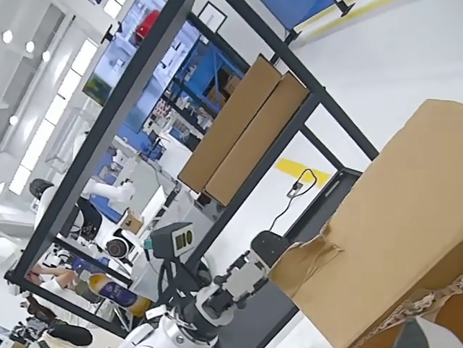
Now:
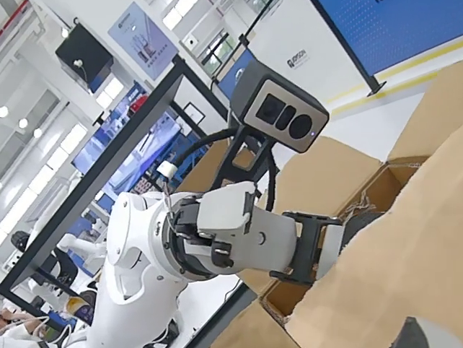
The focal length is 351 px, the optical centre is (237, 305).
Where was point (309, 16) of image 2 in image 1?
out of view
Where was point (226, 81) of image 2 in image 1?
out of view
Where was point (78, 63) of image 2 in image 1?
out of view
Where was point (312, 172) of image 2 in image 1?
[419, 150]
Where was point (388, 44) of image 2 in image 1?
out of view
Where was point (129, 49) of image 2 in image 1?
out of view
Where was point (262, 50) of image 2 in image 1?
out of view
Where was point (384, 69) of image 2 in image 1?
out of view
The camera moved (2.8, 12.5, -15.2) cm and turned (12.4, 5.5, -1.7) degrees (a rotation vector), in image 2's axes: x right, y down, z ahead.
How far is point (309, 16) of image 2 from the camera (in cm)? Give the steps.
Same point in image 1: out of view, so can't triangulate
Estimated depth ≈ 235.6 cm
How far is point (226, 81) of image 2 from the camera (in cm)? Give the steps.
Same point in image 1: out of view, so can't triangulate
Estimated depth ≈ 327.6 cm
